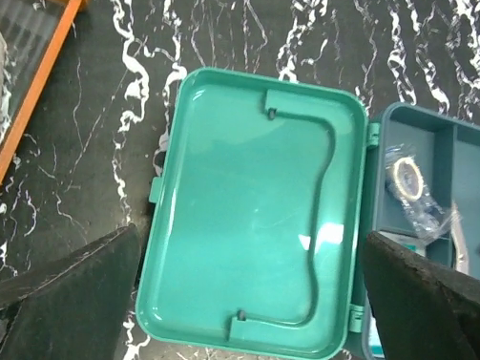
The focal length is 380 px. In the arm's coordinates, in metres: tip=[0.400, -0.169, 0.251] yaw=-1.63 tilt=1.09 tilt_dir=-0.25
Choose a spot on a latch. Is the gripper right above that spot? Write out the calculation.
Latch: pixel (356, 311)
Where the gripper would land: (185, 249)
Gap right in the image ≈ 0.118 m
Gap up in the image ≈ -0.046 m
Image right, in the arm's axes = (cos(yaw), sin(yaw)) = (cos(-1.63), sin(-1.63)) = (-0.059, -0.998)
Image up, in the arm's axes = (-sin(yaw), cos(yaw)) = (0.998, -0.059)
Move = gap right · image right + gap up · image up = 0.118 · (-0.059, -0.998) + (-0.046) · (0.998, -0.059) = (-0.053, -0.115) m
Target = tip + move = (0.400, -0.169) + (-0.053, -0.115) = (0.347, -0.284) m
Length of the move = √((-0.053)² + (-0.115)²) = 0.127 m
Lined up (within 0.02 m)? 0.127 ≥ 0.02, so no
